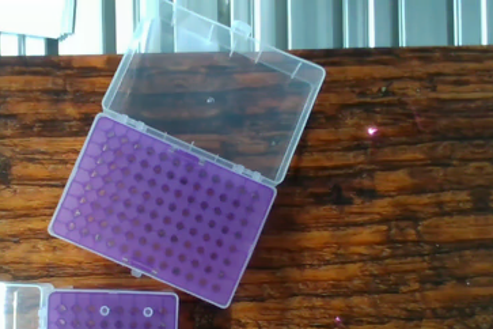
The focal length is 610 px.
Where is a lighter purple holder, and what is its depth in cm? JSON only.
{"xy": [160, 210], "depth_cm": 37.9}
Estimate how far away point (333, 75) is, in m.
0.426
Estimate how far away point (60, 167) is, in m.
0.422
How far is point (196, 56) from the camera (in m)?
0.423
